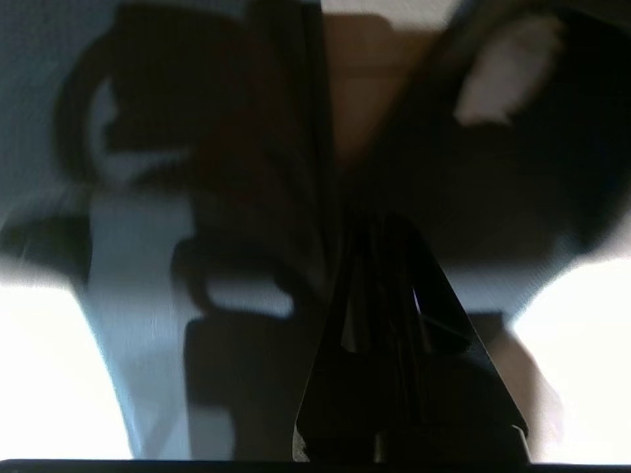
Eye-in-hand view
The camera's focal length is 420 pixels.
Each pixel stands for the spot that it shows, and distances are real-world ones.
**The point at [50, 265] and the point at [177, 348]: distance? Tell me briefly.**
50 mm or so.

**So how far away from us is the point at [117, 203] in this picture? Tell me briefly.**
141 mm.

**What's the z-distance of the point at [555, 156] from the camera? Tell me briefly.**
Roughly 139 mm.

